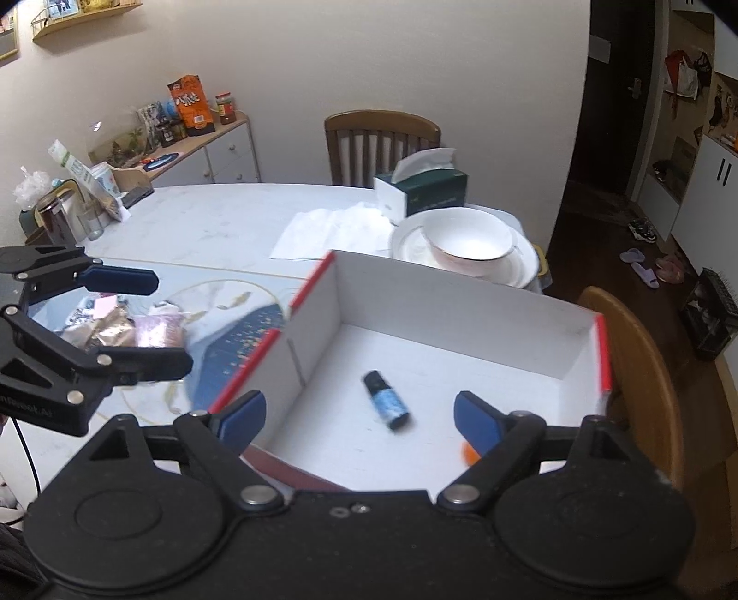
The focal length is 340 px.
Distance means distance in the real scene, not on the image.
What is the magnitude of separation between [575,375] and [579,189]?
274.1 cm

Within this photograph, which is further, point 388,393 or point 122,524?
point 388,393

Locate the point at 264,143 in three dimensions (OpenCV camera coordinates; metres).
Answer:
(-0.416, -0.742, 1.312)

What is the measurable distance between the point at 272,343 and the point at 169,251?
44.0cm

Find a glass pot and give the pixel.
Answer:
(60, 217)

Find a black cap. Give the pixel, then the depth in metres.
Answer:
(373, 381), 0.336 metres

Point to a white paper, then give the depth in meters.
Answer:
(332, 231), 0.564 meters

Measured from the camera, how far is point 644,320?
1348 millimetres

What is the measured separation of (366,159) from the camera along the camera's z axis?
1.254 m

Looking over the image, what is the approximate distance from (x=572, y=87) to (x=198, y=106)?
1363 mm

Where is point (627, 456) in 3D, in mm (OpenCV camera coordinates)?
(66, 35, 61)

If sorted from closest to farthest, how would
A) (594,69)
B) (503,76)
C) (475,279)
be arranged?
(475,279) < (503,76) < (594,69)

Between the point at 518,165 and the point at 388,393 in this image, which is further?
the point at 518,165

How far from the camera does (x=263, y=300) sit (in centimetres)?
46.2

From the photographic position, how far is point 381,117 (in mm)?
1085

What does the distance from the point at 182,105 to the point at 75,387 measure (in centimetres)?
139.4

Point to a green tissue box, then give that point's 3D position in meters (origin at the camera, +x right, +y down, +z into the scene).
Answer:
(425, 192), at (0.103, -0.200, 0.528)

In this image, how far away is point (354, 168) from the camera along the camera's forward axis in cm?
129.1

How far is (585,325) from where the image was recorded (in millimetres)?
280

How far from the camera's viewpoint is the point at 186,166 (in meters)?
0.969

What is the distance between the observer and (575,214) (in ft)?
6.704
